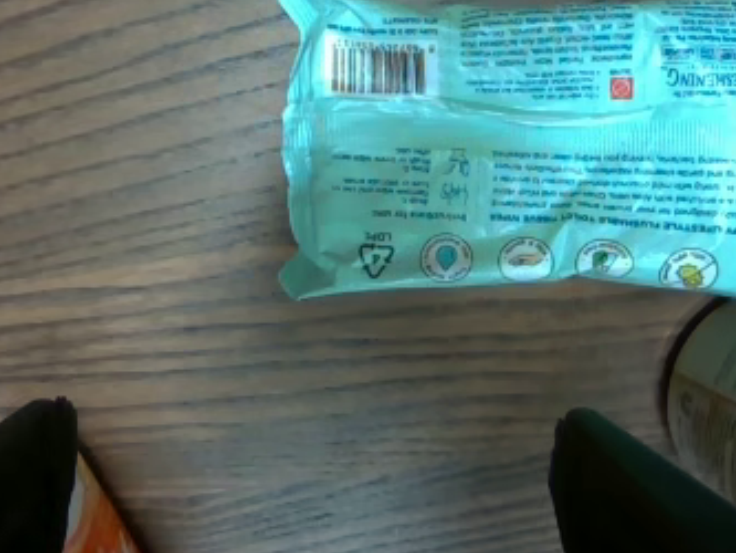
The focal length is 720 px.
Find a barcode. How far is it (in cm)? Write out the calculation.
Position in the image: (376, 69)
Edges: (330, 66), (427, 66)
Span in pixels = 427 − 330 = 97 px
Real span ≈ 2.4 cm
Depth = focal length × real span ÷ span in pixels = 720 × 2.4 ÷ 97 = 17.8 cm
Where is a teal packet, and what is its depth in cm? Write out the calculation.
Position in the image: (529, 147)
Edges: (544, 280), (549, 10)
Span in pixels = √((549 − 544)² + (280 − 10)²) = 270 px
Real span ≈ 6.4 cm
Depth = focal length × real span ÷ span in pixels = 720 × 6.4 ÷ 270 = 17.1 cm
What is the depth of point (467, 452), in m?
0.207
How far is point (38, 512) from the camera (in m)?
0.084
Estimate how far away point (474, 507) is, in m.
0.208
